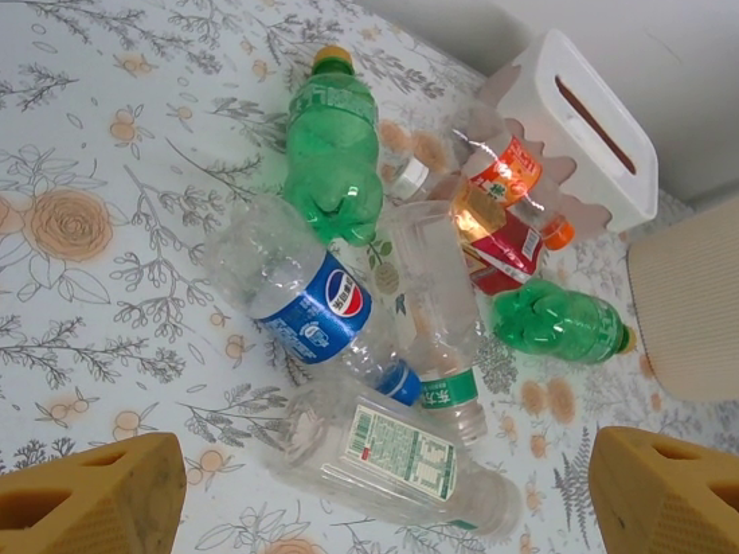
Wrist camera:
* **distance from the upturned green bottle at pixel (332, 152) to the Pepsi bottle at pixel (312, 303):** 9.7 cm
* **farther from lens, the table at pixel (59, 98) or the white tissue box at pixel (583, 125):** The white tissue box
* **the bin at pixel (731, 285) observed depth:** 52.4 cm
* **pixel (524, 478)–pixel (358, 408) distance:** 21.2 cm
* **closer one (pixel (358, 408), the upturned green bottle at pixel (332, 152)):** Pixel (358, 408)
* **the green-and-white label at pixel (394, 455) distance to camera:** 28.0 cm
